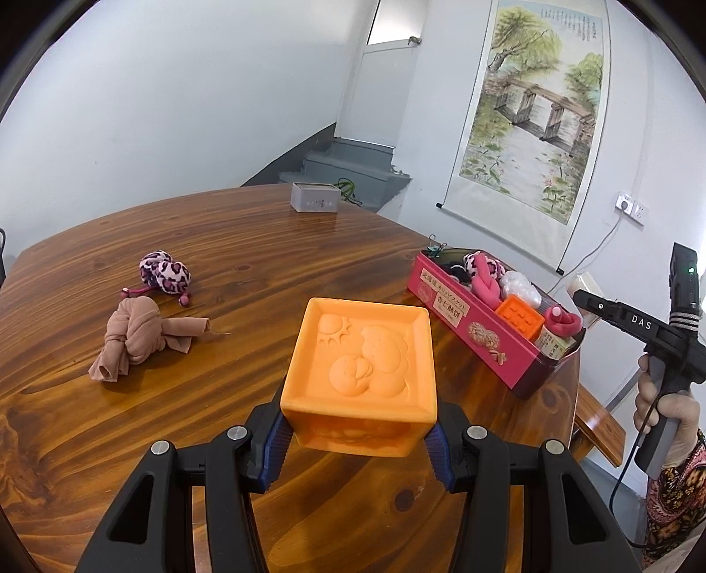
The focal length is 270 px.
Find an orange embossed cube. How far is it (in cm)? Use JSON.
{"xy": [358, 390], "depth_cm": 8.9}
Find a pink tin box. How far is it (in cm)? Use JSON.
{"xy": [511, 355], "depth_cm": 25.9}
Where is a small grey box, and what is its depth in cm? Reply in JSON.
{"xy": [309, 198], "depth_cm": 60.0}
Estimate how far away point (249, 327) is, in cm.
27.0
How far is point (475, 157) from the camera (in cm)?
118.6
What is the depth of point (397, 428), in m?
0.087
